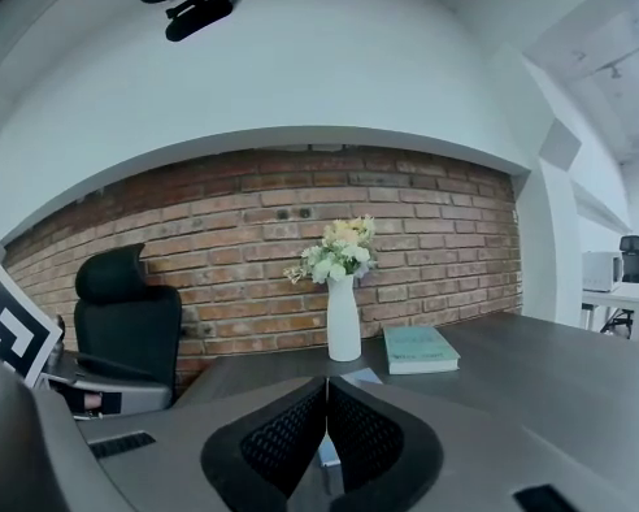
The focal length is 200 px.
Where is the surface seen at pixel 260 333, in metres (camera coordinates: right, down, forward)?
(-0.195, 0.247, 0.595)

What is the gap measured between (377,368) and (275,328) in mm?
338

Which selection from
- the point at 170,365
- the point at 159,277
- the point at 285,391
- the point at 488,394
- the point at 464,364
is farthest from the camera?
the point at 159,277

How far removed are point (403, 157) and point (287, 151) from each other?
42.9 cm

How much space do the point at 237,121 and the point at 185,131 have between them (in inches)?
6.41

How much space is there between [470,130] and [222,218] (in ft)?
3.177

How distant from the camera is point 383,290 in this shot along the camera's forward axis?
643mm

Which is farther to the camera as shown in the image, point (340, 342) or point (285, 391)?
point (340, 342)

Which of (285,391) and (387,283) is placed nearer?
(285,391)

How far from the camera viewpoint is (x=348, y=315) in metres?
0.501

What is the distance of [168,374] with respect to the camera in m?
0.410

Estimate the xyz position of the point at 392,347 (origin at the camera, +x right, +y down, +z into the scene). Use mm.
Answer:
(193, 240, 461)

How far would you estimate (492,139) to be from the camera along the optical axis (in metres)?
0.602

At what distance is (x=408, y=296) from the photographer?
2.130 ft

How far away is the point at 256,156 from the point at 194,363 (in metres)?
0.743

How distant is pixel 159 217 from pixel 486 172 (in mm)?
1382

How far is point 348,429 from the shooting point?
2.90 inches

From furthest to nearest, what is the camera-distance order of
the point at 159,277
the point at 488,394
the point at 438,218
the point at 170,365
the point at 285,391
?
1. the point at 438,218
2. the point at 159,277
3. the point at 170,365
4. the point at 488,394
5. the point at 285,391

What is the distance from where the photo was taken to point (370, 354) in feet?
1.660

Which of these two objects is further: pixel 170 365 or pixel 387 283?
pixel 387 283

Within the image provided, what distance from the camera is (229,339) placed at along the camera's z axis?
22.95 inches

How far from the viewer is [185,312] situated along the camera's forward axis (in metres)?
0.577

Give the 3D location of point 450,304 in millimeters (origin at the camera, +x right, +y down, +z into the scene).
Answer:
(513, 182, 663)
